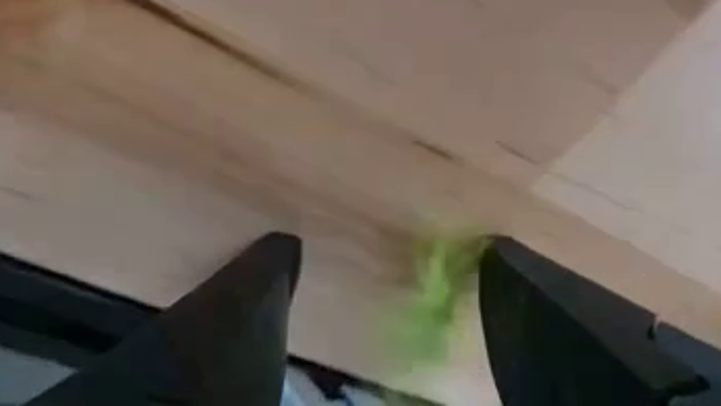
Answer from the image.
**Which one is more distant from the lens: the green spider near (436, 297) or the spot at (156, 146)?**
That's the green spider near (436, 297).

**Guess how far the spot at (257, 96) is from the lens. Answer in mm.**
That's 87 millimeters.

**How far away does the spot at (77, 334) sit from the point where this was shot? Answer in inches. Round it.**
The depth is 4 inches.

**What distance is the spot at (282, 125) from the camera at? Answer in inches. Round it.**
Depth: 4 inches.

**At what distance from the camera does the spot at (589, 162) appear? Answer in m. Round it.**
0.10 meters or so.

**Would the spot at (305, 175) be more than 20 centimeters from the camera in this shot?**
nope

